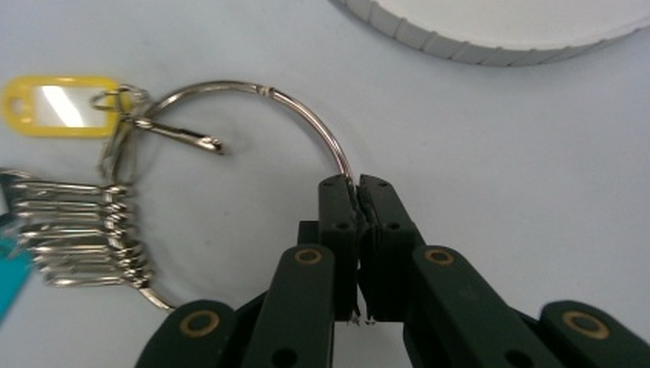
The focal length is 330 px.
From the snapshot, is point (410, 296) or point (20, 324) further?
point (20, 324)

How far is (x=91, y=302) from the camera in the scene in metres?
0.128

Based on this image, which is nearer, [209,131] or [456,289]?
[456,289]

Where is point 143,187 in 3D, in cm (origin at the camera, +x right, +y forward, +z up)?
(-6.7, 12.3, -0.2)

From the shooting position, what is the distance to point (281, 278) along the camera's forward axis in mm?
65

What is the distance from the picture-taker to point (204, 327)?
54 millimetres

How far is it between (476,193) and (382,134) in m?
0.040

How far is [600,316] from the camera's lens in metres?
0.055

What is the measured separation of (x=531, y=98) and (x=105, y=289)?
0.563ft

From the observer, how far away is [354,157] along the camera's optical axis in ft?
0.390

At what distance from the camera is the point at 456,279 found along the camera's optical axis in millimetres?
63

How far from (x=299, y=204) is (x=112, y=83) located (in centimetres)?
7.9

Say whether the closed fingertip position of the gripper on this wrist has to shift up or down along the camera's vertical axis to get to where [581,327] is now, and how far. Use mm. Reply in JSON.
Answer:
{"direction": "down", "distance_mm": 16}

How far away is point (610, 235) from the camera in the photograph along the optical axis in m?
0.118

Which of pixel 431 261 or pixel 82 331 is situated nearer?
pixel 431 261

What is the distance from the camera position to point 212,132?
0.394ft

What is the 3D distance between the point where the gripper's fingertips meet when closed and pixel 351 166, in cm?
1.4

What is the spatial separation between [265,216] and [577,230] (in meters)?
0.112

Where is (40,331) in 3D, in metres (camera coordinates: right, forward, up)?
(-0.112, 0.130, -0.058)

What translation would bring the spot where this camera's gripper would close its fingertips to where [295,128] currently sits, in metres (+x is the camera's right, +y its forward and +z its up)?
(-0.019, 0.006, 0.026)

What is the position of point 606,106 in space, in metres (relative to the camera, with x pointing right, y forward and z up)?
(0.097, 0.114, 0.027)

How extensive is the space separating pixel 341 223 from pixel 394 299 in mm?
23

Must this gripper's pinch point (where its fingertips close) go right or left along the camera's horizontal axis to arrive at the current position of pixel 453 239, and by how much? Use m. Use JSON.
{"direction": "right", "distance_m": 0.038}

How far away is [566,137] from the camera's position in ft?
0.379
